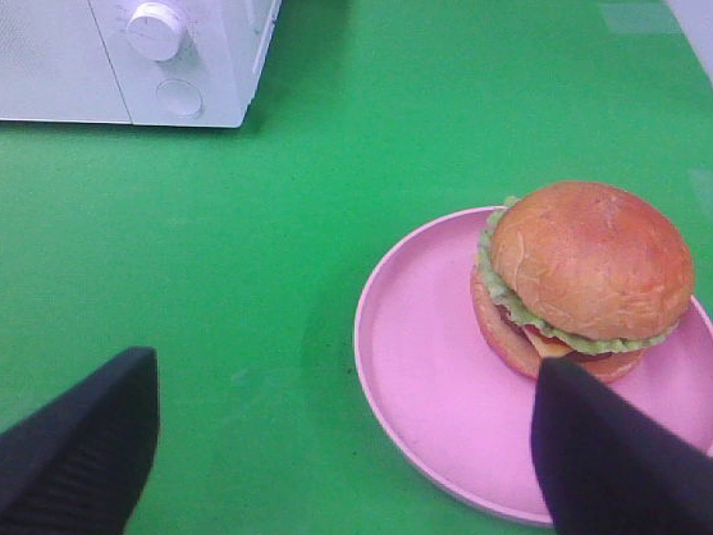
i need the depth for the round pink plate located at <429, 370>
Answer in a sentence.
The z-distance from the camera to the round pink plate located at <429, 370> is 39.6 centimeters.
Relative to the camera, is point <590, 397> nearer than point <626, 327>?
yes
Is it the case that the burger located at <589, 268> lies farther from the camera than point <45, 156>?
no
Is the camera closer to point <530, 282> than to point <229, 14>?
yes
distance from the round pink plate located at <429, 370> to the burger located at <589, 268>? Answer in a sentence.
The direct distance between the round pink plate located at <429, 370> and the burger located at <589, 268> works out to 12.0 centimeters.
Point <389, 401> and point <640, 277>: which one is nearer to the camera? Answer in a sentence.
Looking at point <389, 401> and point <640, 277>, the camera sits closer to point <640, 277>.
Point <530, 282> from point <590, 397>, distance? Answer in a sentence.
The straight-line distance between point <530, 282> and point <590, 397> is 23.7 centimeters.
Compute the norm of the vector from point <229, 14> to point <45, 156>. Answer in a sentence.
Taking depth into account, point <229, 14> and point <45, 156> are 19.9 centimeters apart.
